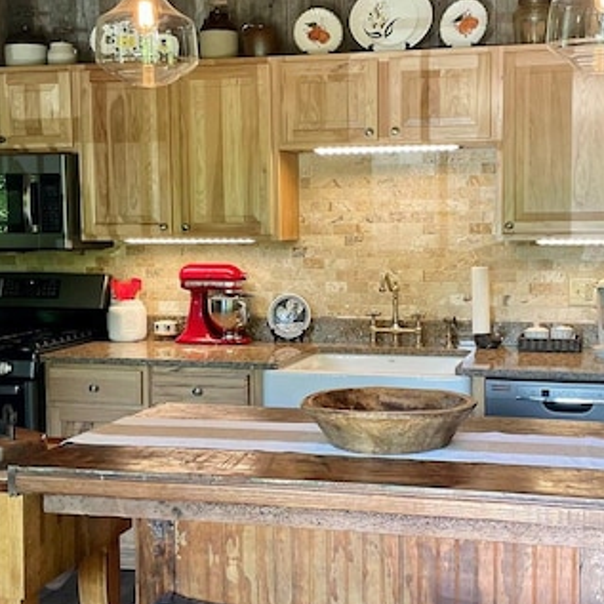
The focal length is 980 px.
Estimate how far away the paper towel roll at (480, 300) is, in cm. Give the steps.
Endpoints: (479, 265), (481, 335)
Physical size ≈ 30.2 cm
Size in the image = √((481 − 479)² + (335 − 265)²) = 70 px
Depth = focal length × physical size ÷ size in the image = 980 × 30.2 ÷ 70 = 422.8 cm
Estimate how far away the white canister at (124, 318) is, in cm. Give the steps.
Endpoints: (127, 299), (127, 343)
Physical size ≈ 20.2 cm
Size in the image = 343 − 299 = 44 px
Depth = focal length × physical size ÷ size in the image = 980 × 20.2 ÷ 44 = 449.9 cm
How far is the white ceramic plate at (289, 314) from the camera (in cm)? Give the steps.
Endpoints: (289, 293), (289, 341)
Physical size ≈ 22.0 cm
Size in the image = 341 − 293 = 48 px
Depth = focal length × physical size ÷ size in the image = 980 × 22.0 ÷ 48 = 449.2 cm
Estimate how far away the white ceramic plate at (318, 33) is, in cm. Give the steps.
Endpoints: (292, 32), (344, 32)
Physical size ≈ 22.8 cm
Size in the image = 344 − 292 = 52 px
Depth = focal length × physical size ÷ size in the image = 980 × 22.8 ÷ 52 = 429.7 cm
